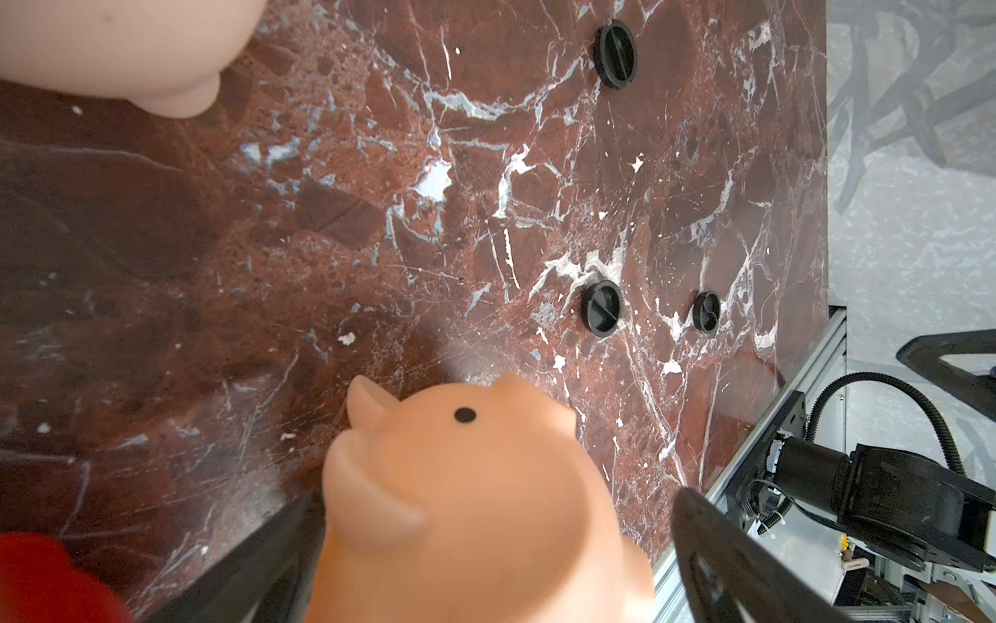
Is the pig @ (478,499) left or right of the gripper, and by how much? I need it in inches. Tell me briefly.
Answer:
Around 0.2 inches to the left.
The pig @ (478,499) — depth? I need it in inches. Tell me briefly.
Answer:
That's 3.5 inches.
Find the gripper-frame vertical offset from the pointing axis to the pig @ (478,499). I need it in inches. Tell me briefly.
Answer:
A correction of 0.3 inches up.
